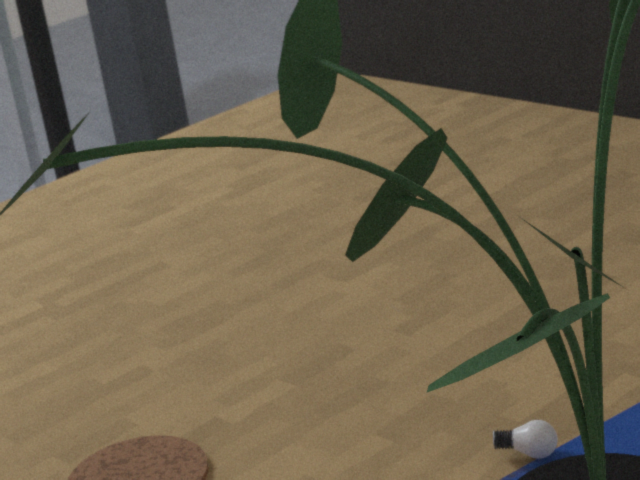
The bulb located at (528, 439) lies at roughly 80.0 cm from the camera.
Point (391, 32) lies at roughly 152.2 cm from the camera.
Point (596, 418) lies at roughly 59.0 cm from the camera.
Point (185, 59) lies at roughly 481.4 cm from the camera.
